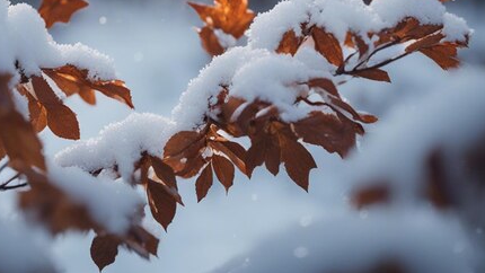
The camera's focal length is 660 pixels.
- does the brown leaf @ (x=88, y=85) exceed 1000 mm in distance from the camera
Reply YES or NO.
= NO
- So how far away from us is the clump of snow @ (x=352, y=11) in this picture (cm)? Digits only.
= 52.7
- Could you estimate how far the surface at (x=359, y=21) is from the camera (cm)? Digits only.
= 52.4
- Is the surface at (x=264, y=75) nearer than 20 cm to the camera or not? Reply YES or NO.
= NO
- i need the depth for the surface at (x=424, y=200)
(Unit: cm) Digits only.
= 32.6
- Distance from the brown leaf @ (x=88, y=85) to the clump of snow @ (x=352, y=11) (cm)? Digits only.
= 21.9
